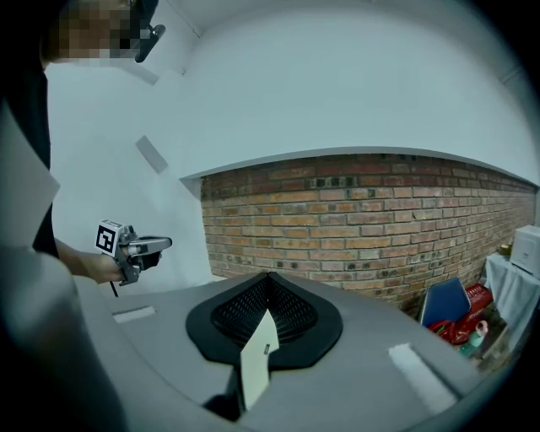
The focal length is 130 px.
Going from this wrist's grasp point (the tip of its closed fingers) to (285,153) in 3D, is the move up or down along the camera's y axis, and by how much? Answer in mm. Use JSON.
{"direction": "up", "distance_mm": 275}

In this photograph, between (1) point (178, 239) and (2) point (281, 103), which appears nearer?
(2) point (281, 103)

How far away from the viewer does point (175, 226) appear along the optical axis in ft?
2.08

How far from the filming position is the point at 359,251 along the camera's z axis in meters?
0.53

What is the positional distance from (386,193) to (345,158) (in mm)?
257

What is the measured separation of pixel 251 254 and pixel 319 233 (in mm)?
387

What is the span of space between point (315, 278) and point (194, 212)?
2.690ft

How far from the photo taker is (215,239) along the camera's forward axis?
0.77 metres

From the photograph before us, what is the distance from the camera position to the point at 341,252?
0.55 m

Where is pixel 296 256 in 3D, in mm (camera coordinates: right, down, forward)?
(132, 228, 624)

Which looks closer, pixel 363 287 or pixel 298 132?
pixel 298 132

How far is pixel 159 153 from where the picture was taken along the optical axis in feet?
1.68

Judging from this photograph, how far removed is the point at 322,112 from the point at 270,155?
26.0 cm

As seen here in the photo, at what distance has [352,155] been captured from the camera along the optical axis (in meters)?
0.50

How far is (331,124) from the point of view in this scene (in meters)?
0.38

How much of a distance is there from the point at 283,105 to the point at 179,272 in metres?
1.02

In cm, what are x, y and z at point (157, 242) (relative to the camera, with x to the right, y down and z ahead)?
(-27.0, 7.1, 23.9)

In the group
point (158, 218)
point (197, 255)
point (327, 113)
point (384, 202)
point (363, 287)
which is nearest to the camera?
point (327, 113)

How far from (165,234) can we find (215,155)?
0.52 m

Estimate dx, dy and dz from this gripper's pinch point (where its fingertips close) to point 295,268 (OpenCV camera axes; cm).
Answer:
(13.8, 24.3, 52.3)

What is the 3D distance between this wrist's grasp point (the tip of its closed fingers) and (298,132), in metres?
0.48

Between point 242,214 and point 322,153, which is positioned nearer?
point 322,153

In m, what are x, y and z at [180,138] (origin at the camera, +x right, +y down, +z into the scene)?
(-0.540, -0.440, 0.599)

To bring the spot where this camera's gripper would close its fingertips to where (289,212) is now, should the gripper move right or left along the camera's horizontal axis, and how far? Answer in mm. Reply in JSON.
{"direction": "right", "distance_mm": 100}

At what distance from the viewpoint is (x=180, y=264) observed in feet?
2.12

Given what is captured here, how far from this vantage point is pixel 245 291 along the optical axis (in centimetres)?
8.0

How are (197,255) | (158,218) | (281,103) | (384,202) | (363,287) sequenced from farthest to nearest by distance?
(197,255) > (158,218) > (363,287) > (384,202) > (281,103)
